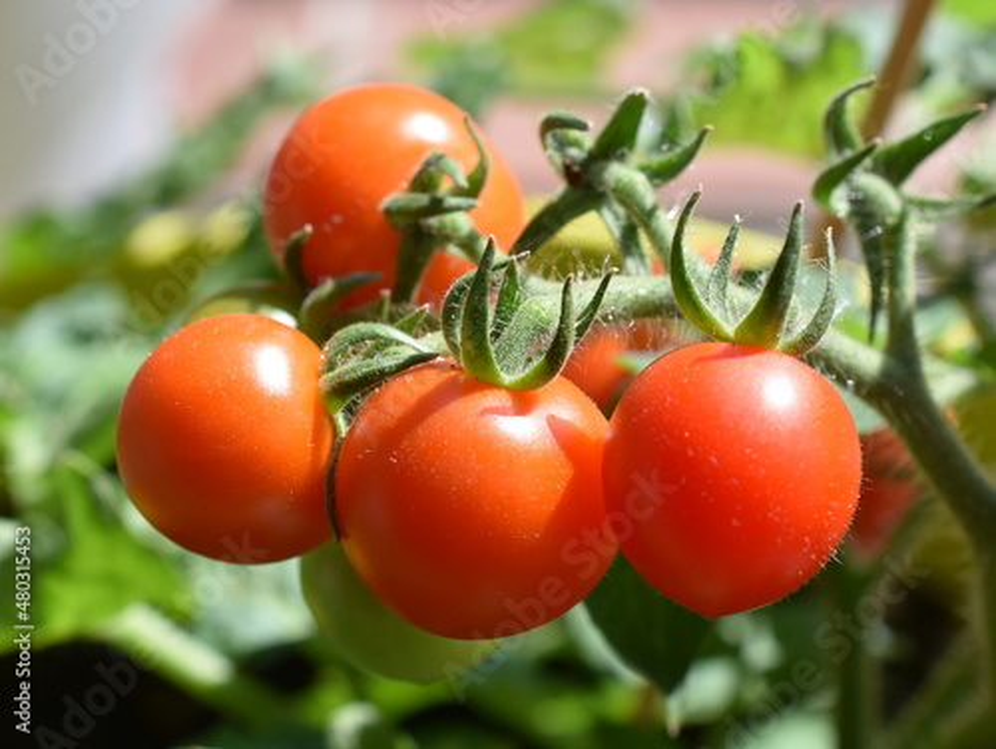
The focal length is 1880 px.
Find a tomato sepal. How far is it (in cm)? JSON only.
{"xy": [767, 301], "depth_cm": 18.7}
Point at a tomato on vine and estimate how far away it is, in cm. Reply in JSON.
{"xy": [475, 500], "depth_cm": 19.0}
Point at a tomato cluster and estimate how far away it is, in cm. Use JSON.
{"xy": [471, 443], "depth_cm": 19.1}
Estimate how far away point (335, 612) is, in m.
0.227
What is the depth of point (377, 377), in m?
0.199
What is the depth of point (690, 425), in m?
0.186
